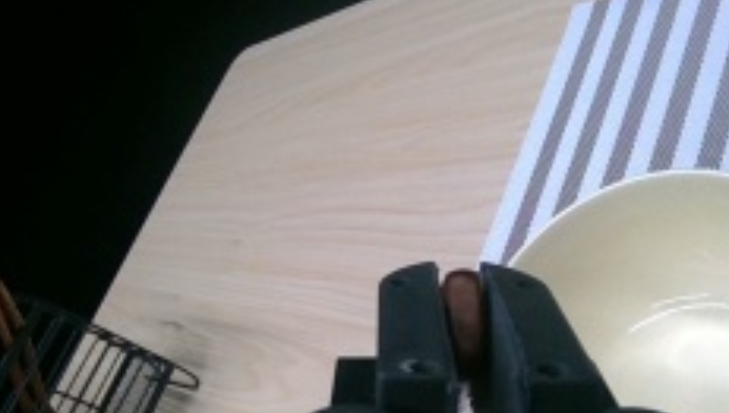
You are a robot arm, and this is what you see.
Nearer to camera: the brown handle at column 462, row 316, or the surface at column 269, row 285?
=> brown handle at column 462, row 316
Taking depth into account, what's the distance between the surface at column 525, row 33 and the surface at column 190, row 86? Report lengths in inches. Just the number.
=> 39.6
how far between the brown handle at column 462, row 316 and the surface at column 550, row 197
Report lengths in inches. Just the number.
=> 10.4
